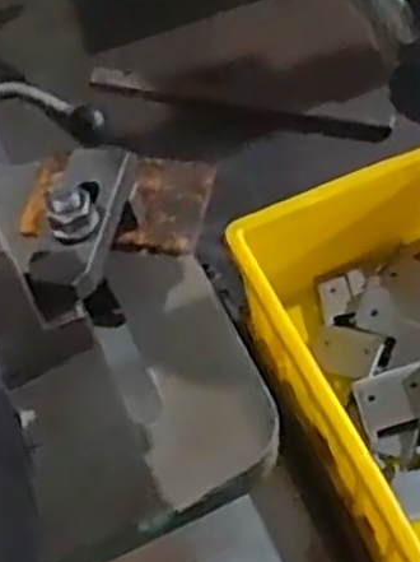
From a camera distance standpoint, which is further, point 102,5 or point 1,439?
point 102,5

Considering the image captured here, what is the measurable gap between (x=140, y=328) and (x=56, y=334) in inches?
1.82

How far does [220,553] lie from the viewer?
62.8cm

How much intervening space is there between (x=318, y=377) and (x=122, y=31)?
0.906 meters

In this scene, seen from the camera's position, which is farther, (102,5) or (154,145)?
(102,5)

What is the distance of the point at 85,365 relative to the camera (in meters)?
0.487

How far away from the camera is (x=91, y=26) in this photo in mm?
1369

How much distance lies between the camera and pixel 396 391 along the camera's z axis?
28.18 inches

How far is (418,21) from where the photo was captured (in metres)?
0.228

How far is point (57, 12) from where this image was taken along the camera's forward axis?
1.344m

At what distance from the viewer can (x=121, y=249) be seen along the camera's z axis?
516 millimetres

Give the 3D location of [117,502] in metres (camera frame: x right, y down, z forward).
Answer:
(-0.044, 0.107, 0.428)

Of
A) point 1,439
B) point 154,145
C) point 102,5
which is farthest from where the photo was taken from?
point 102,5

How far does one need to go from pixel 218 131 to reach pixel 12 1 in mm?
531

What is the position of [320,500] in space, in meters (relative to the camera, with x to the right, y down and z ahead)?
(0.085, 0.169, 0.661)

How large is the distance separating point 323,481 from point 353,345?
0.451 ft

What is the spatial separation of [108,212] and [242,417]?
0.133 metres

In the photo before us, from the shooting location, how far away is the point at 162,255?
519 mm

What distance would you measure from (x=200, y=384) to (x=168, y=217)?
11.4 cm

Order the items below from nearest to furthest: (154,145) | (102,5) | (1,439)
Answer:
1. (1,439)
2. (154,145)
3. (102,5)

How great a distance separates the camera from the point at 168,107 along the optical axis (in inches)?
37.93

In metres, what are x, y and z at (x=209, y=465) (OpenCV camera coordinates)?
(0.000, 0.094, 0.442)
